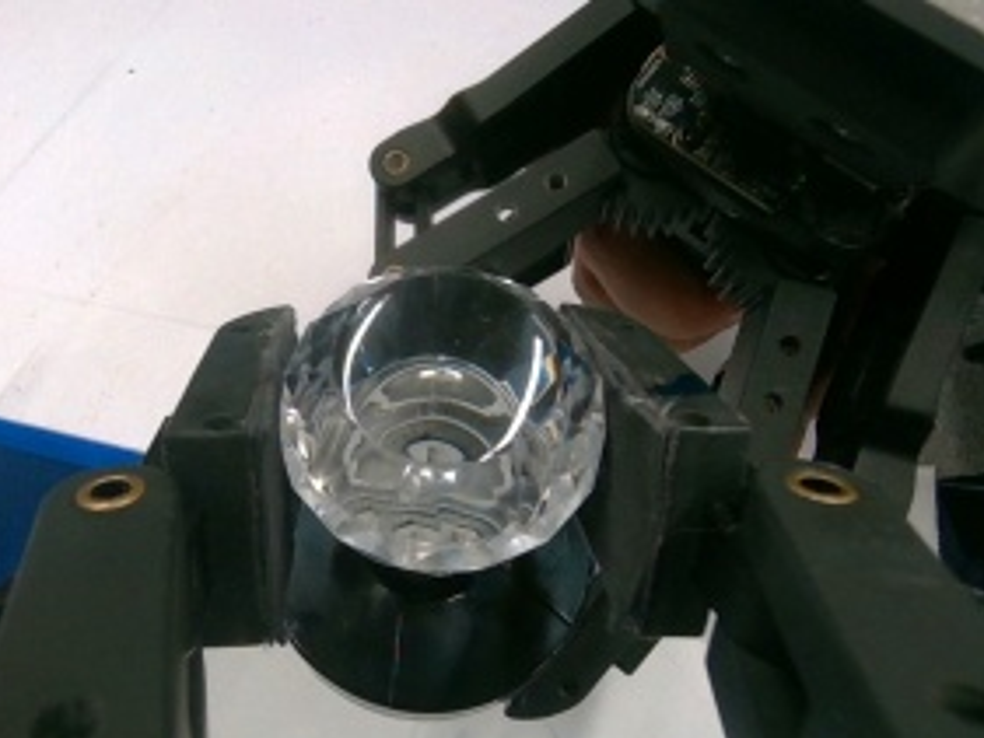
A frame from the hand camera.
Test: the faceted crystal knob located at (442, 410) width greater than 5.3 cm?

no

